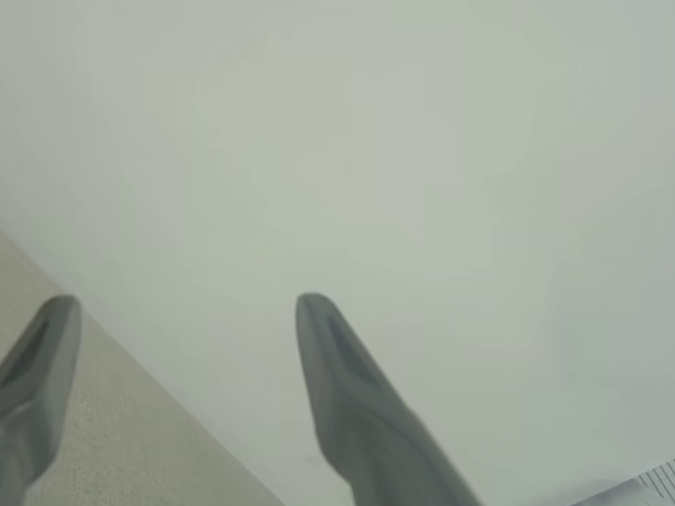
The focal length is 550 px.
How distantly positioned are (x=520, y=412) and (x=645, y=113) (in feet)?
1.697

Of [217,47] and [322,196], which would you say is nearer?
[217,47]

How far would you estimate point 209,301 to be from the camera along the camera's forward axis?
69.7 centimetres

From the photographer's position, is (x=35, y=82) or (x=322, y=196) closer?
(x=35, y=82)

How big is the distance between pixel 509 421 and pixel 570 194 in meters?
0.433

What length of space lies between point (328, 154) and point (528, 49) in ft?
0.816

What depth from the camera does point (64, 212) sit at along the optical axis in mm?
568

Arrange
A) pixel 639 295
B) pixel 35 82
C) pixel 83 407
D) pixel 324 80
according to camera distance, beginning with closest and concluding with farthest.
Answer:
1. pixel 83 407
2. pixel 35 82
3. pixel 324 80
4. pixel 639 295

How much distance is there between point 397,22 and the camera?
23.95 inches

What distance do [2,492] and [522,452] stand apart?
115.2cm

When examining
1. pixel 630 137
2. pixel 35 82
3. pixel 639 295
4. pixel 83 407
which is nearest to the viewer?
pixel 83 407

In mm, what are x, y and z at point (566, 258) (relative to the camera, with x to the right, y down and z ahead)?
(316, 9, 872)

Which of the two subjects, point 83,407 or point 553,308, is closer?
point 83,407

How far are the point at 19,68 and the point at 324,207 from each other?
37.4 cm

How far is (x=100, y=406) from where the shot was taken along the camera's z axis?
37.7 cm

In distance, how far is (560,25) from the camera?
26.70 inches

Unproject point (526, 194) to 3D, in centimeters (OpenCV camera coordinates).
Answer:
(23.7, -7.5, 78.6)

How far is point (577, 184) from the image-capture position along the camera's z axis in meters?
0.808

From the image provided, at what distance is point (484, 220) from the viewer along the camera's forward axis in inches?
30.83

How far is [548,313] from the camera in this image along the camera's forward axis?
920 millimetres

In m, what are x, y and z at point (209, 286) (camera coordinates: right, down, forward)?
(-0.162, 0.042, 0.686)

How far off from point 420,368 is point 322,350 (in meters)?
0.829

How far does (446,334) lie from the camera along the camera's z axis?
874 millimetres
